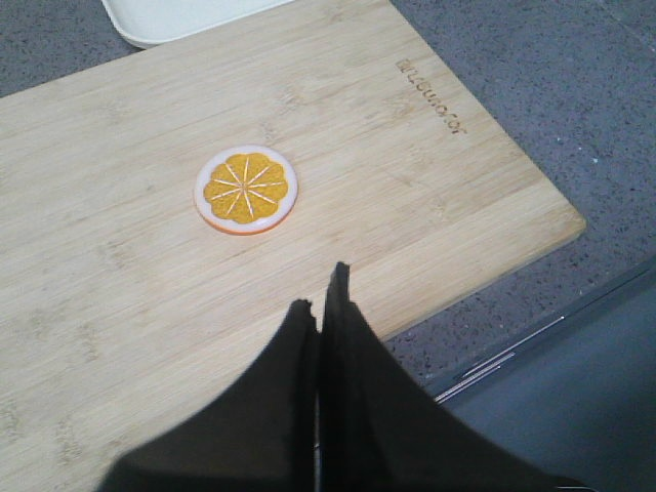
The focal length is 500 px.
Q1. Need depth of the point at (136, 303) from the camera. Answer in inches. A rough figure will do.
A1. 10 in or so.

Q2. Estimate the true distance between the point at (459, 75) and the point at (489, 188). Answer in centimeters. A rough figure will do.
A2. roughly 10 cm

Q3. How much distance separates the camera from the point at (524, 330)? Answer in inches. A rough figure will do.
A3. About 10 in from the camera.

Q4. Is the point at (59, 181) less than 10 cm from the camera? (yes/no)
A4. no

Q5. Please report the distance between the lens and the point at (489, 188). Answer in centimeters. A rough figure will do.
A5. Close to 29 cm.

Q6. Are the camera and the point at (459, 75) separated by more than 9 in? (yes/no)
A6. yes

